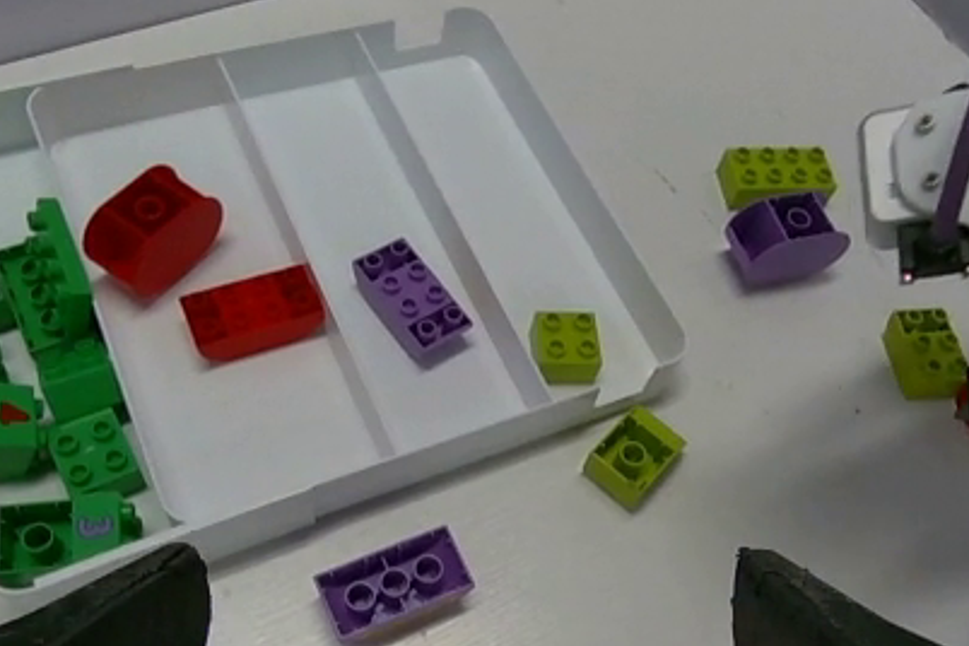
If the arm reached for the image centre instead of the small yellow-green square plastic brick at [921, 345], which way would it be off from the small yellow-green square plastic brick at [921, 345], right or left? Left.
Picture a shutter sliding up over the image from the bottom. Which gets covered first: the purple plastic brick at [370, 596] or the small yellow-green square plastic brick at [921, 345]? The purple plastic brick.
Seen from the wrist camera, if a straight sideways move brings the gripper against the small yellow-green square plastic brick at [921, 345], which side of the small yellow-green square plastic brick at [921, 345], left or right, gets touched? Left.
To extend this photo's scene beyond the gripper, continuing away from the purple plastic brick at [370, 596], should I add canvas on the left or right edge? Right.
